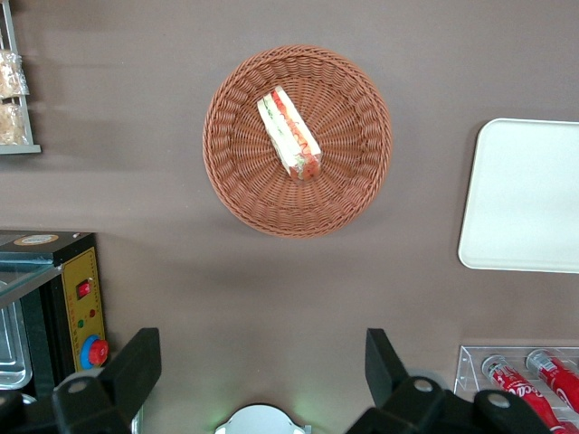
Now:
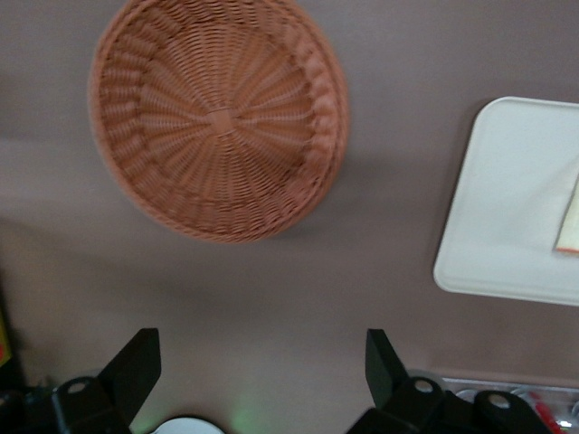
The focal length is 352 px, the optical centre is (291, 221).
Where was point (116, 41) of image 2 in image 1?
[226, 93]
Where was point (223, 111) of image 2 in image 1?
hidden
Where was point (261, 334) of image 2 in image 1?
[321, 319]
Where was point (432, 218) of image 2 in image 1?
[454, 211]
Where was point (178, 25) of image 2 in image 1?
[265, 81]
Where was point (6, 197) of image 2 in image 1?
[117, 217]
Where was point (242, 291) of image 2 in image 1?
[307, 283]
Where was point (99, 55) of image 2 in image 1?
[214, 103]
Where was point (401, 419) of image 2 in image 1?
on the gripper
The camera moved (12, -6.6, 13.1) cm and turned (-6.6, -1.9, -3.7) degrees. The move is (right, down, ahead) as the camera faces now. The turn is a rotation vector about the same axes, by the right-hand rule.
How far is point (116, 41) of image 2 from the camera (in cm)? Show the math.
Match in image 1: (226, 93)
Lens distortion: small
With the camera's turn undone = (226, 93) rotated by (6.6, 1.9, 3.7) degrees = (245, 42)
Disparity in x = 245 - 116 = 129 px
Pixels from centre = 245 - 291 = -46 px
Depth = (focal length × move right - pixels from centre × move ahead) / disparity = (352 × 12 - (-46) × 13.1) / 129 = (4224 - (-602.6)) / 129 = 4826.6 / 129 = 37.4 cm
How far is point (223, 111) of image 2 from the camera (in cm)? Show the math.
Match in image 1: hidden, so can't triangulate
Estimated depth ≈ 43.2 cm
